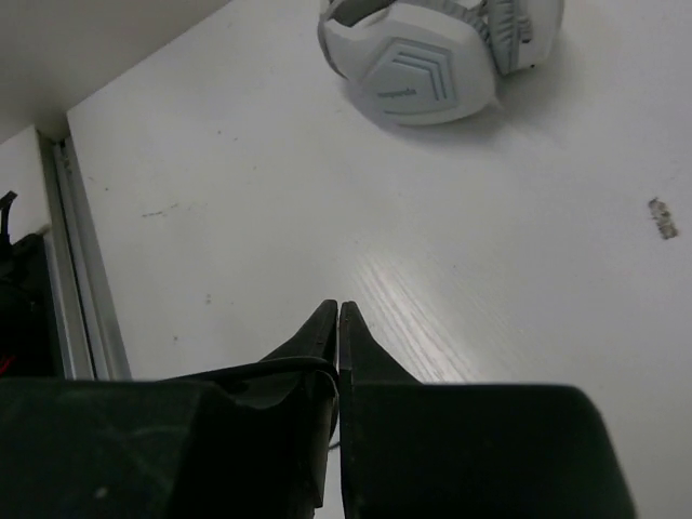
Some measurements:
How far apart sideways are the gripper tips and the ear cup at 503,31, and in what direction?
Options: right 4 in | left 4 in

right 4 in

If the gripper moves 5.3 in in the direction it points, is it still short of the ear cup at 503,31, or not?
Options: Yes | No

Yes

